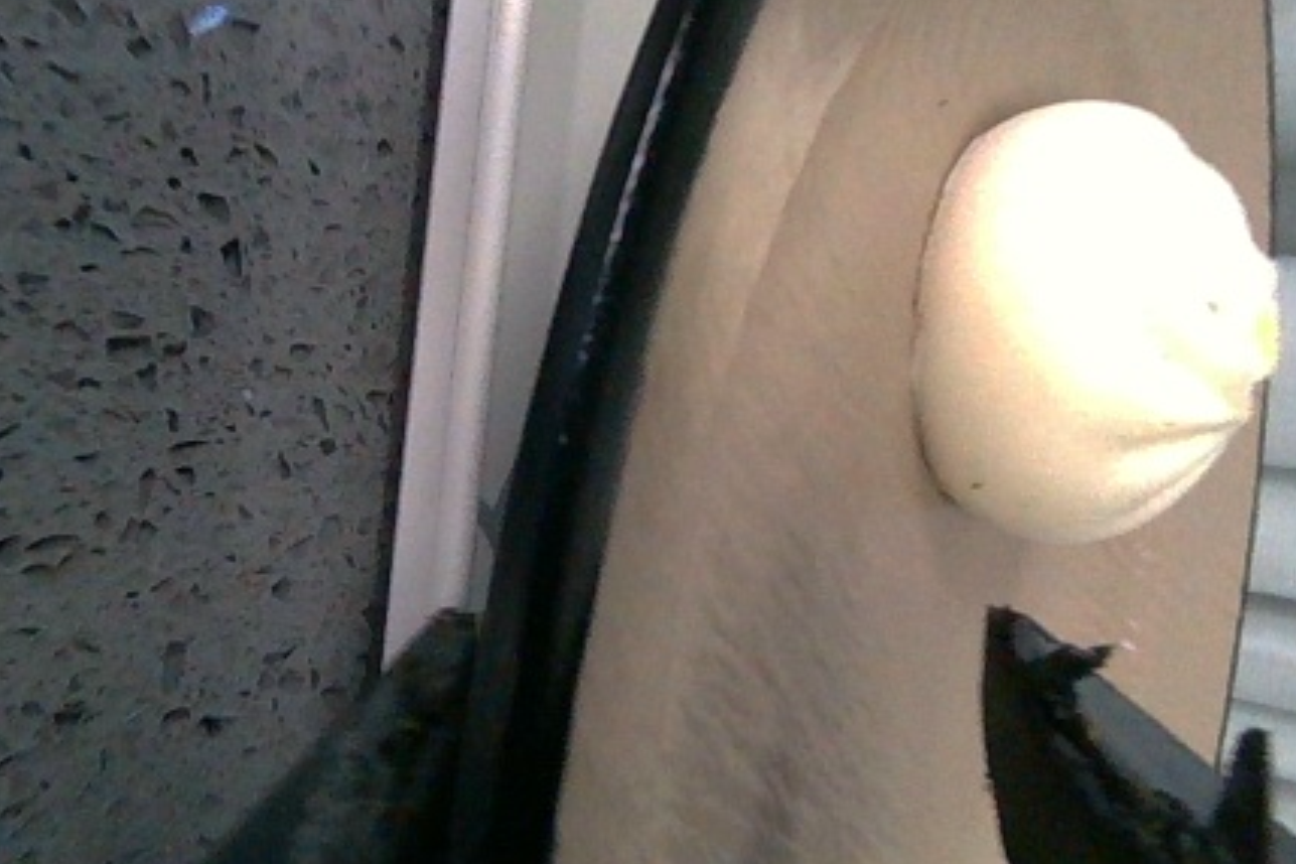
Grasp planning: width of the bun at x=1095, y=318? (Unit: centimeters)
4
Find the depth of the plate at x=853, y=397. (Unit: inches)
5
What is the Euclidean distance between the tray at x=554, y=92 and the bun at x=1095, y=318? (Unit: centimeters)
7
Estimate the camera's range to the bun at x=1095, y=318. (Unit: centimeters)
14
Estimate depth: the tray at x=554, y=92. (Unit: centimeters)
12
